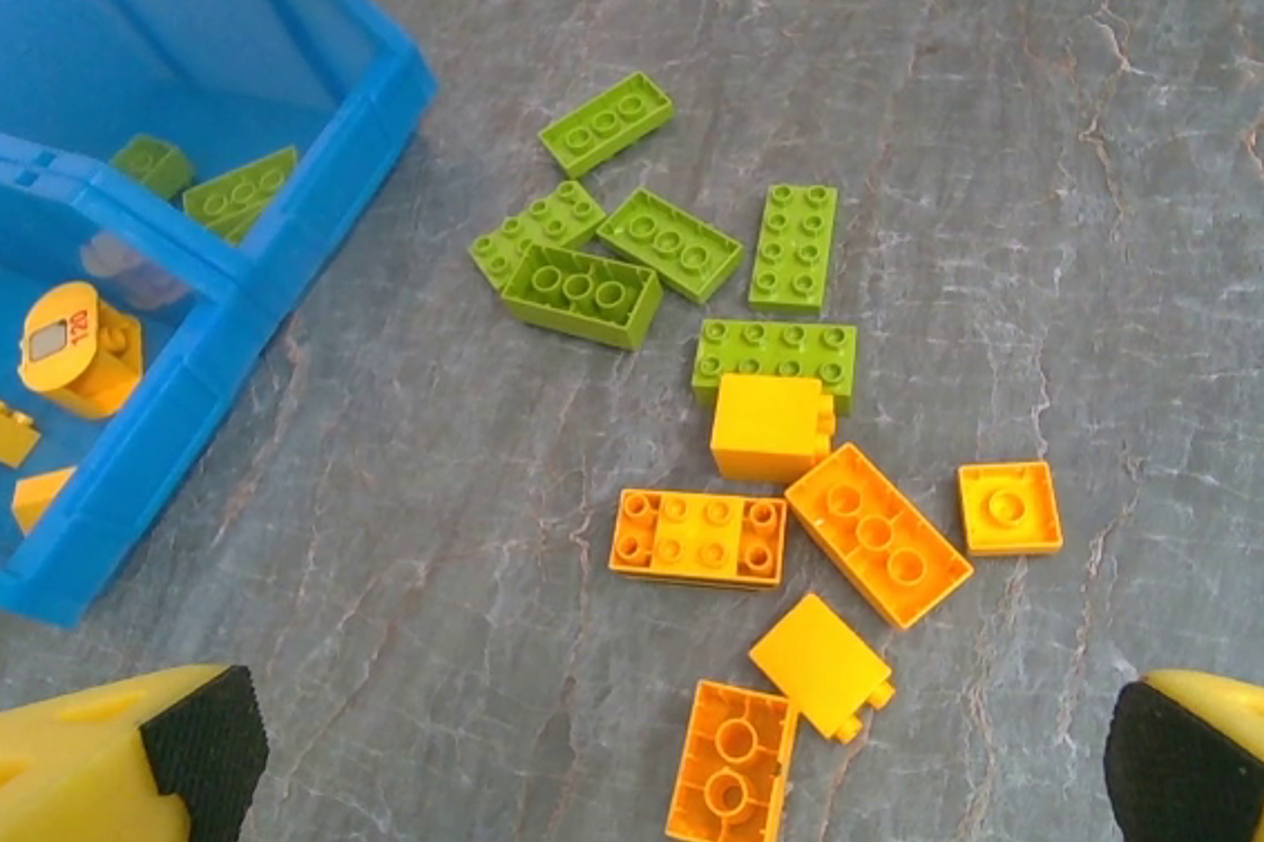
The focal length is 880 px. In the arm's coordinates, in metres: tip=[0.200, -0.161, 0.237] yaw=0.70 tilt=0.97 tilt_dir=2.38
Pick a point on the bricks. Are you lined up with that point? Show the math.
Bricks: pixel (876, 537)
Going straight down, the gripper lands at: (802, 823)
Gap right in the picture ≈ 0.033 m
Gap up in the picture ≈ 0.092 m
Picture right, in the arm's axes = (cos(yaw), sin(yaw)) = (cos(0.70), sin(0.70)) = (0.765, 0.644)
Picture up, in the arm's axes = (-sin(yaw), cos(yaw)) = (-0.644, 0.765)
Move = gap right × picture right + gap up × picture up = 0.033 × (0.765, 0.644) + 0.092 × (-0.644, 0.765) = (-0.034, 0.092) m
New position = tip + move = (0.200, -0.161) + (-0.034, 0.092) = (0.166, -0.069) m
Length of the move = √((-0.034)² + 0.092²) = 0.098 m
Lined up (within 0.02 m)? 0.098 ≥ 0.02, so no
